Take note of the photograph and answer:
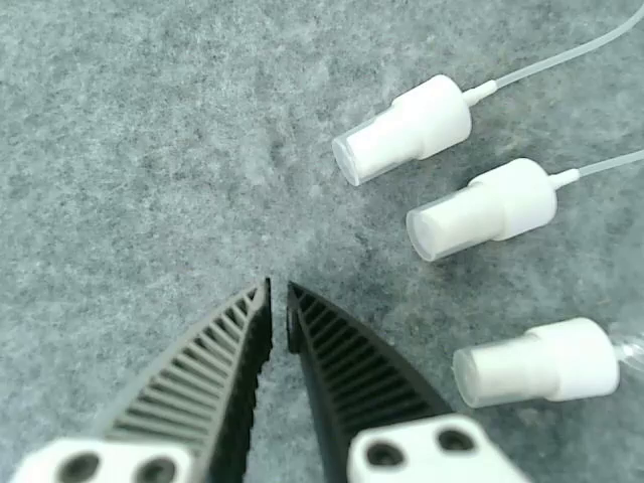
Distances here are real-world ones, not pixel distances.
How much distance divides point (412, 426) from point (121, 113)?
138 millimetres

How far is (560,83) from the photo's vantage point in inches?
6.13

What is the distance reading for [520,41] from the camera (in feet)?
0.52

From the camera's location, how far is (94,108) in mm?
156

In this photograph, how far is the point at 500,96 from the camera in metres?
0.15

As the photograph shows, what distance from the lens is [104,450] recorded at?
0.07m

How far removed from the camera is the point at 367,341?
0.10 metres

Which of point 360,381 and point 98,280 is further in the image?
point 98,280

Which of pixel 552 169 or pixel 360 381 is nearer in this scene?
pixel 360 381

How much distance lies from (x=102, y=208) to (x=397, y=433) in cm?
12.2

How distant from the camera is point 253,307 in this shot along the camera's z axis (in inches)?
4.69

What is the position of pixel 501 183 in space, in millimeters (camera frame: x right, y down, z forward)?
(53, -18, 134)

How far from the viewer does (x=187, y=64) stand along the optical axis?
0.16 meters

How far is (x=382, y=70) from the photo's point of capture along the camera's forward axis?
157 millimetres

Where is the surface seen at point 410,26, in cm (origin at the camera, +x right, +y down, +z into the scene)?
(3.1, -7.7, 16.0)

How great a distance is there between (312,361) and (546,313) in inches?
3.31

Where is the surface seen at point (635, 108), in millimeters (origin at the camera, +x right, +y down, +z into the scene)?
(107, -47, 154)

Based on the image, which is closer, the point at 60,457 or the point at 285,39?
the point at 60,457

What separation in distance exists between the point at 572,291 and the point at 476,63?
8.2 centimetres

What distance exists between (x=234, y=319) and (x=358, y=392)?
0.04m

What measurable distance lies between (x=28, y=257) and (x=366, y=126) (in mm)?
117
